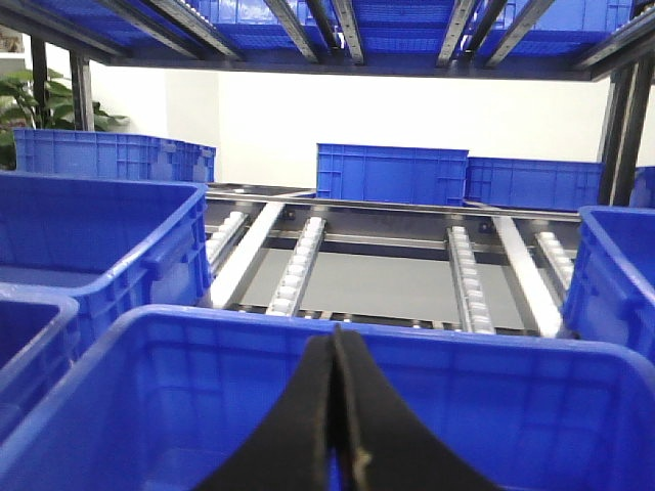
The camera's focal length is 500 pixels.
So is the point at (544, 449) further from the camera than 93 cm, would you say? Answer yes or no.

No

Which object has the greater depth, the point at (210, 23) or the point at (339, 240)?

point at (210, 23)

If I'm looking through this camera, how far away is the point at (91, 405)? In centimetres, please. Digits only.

37.9

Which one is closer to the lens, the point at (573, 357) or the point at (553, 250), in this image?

point at (573, 357)

